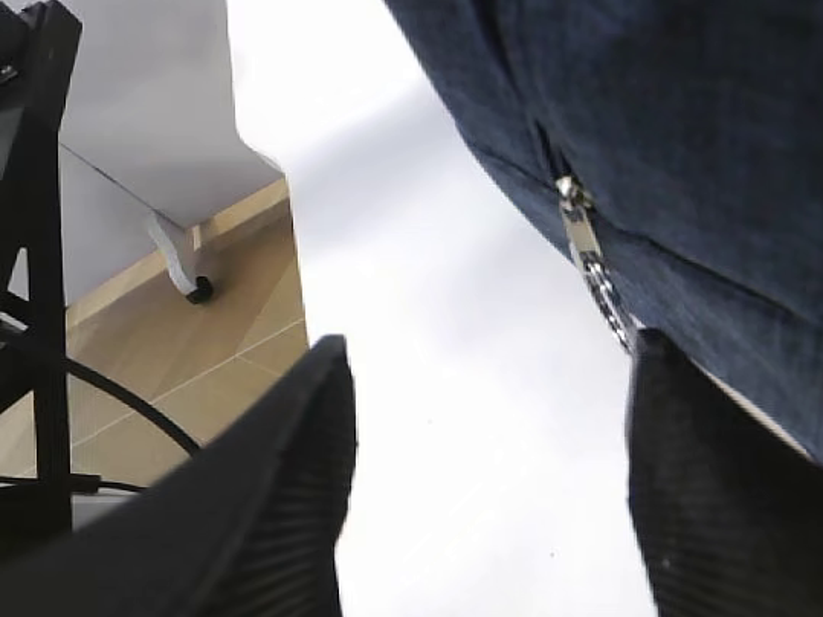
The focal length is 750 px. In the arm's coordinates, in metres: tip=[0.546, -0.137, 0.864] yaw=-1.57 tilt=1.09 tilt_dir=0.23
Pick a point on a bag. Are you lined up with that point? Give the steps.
Bag: pixel (732, 72)
Spot straight below the gripper: (641, 529)
Offset right in the image ≈ 0.047 m
Offset up in the image ≈ 0.006 m
Image right, in the arm's axes = (cos(yaw), sin(yaw)) = (cos(-1.57), sin(-1.57)) = (0.001, -1.000)
Image up, in the arm's axes = (-sin(yaw), cos(yaw)) = (1.000, 0.001)
Move = offset right × image right + offset up × image up = 0.047 × (0.001, -1.000) + 0.006 × (1.000, 0.001) = (0.006, -0.047) m
New position = tip + move = (0.546, -0.137) + (0.006, -0.047) = (0.552, -0.184) m
Length of the move = √(0.006² + (-0.047)²) = 0.047 m
Lined up (within 0.02 m)? 0.047 ≥ 0.02, so no
